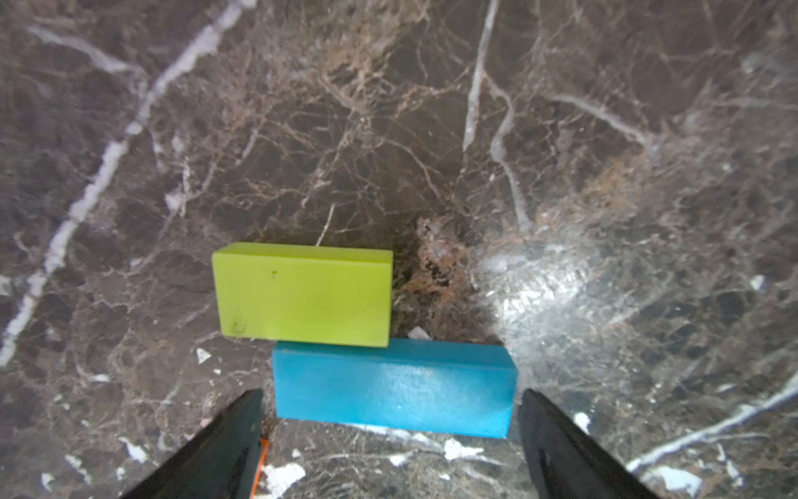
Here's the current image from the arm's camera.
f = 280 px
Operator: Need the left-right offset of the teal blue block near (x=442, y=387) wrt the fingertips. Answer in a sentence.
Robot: The off-center distance of the teal blue block near (x=442, y=387) from the gripper centerline is 1.9 cm right.
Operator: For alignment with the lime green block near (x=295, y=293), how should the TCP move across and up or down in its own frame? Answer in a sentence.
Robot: It's 3.3 cm left and 3.2 cm up in the gripper's frame.
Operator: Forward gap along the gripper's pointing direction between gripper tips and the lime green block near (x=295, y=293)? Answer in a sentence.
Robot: To be level with the lime green block near (x=295, y=293), the gripper must still advance 1.7 cm.
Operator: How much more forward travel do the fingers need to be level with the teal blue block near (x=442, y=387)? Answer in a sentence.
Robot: Depth-wise, along the approach, the teal blue block near (x=442, y=387) lies in front of the fingers by 0.8 cm.
